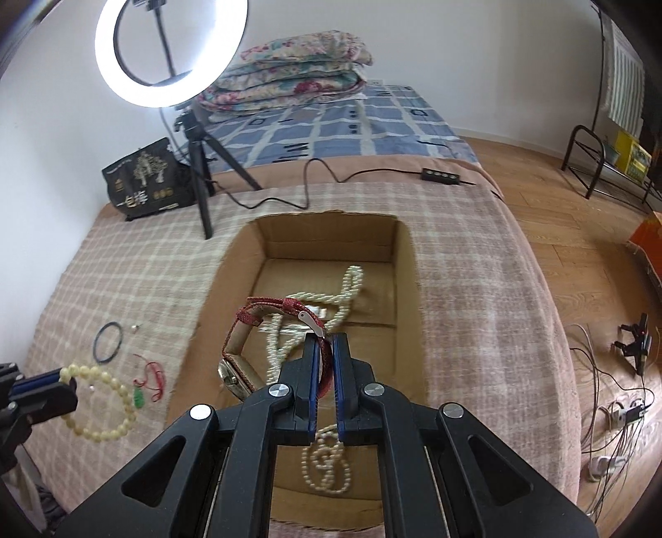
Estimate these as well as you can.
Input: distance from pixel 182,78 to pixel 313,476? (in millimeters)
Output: ~452 millimeters
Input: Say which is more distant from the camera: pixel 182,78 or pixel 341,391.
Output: pixel 182,78
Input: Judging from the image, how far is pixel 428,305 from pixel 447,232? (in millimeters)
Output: ~117 millimeters
